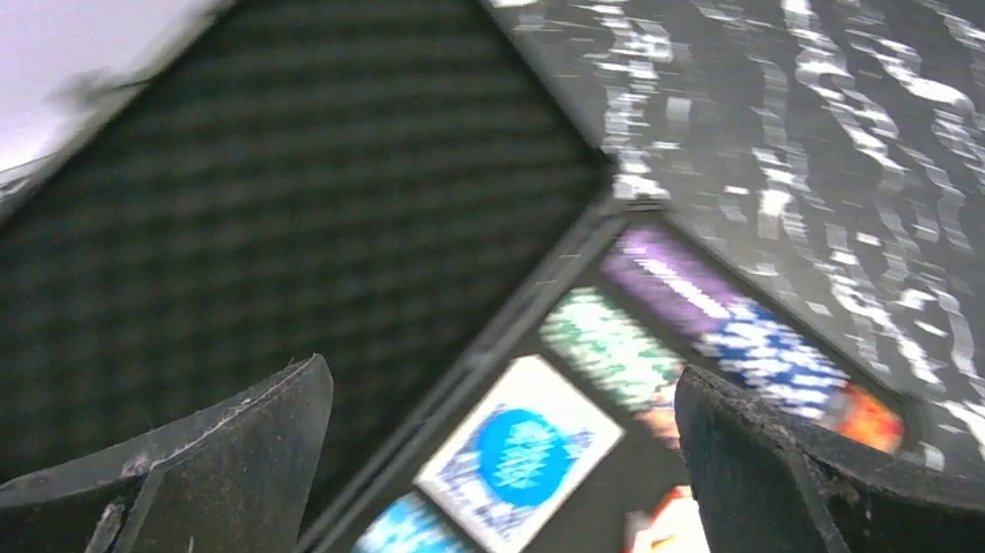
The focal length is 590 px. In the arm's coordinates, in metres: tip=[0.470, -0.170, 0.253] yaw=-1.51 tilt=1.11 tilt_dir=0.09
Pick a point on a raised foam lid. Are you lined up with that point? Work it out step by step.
Raised foam lid: pixel (284, 201)
Where the gripper would land if lowered vertically: (521, 406)
Gap right in the image: about -0.116 m
Gap up in the image: about 0.097 m
Image right, in the arm's axes = (cos(yaw), sin(yaw)) = (cos(-1.51), sin(-1.51)) = (0.061, -0.998)
Image up, in the arm's axes = (-sin(yaw), cos(yaw)) = (0.998, 0.061)
Move = gap right * image right + gap up * image up = -0.116 * (0.061, -0.998) + 0.097 * (0.998, 0.061) = (0.090, 0.122) m
Goal = tip + move = (0.470, -0.170) + (0.090, 0.122) = (0.560, -0.048) m
Length of the move = sqrt(0.090^2 + 0.122^2) = 0.152 m
Lined up (within 0.02 m)? 0.152 >= 0.02, so no
